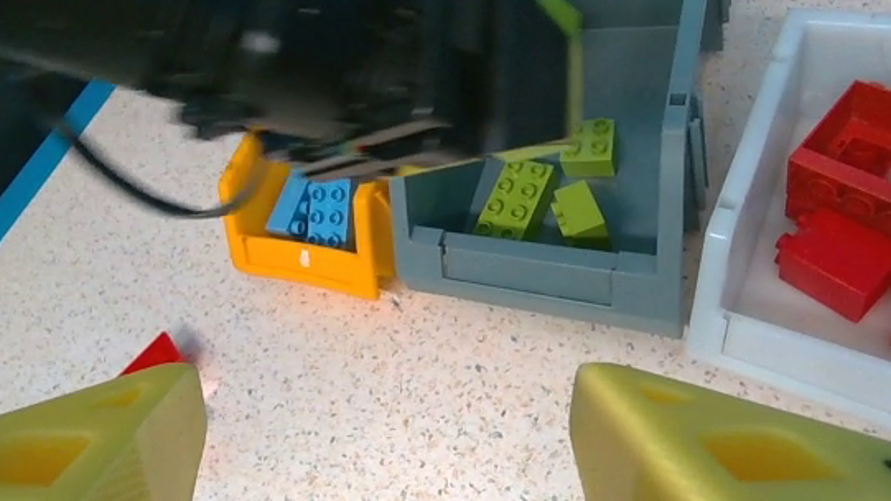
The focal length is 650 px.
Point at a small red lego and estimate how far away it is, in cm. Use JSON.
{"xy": [837, 261], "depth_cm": 29.1}
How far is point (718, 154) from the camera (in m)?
0.388
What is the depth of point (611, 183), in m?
0.402
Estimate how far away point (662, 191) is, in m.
0.286
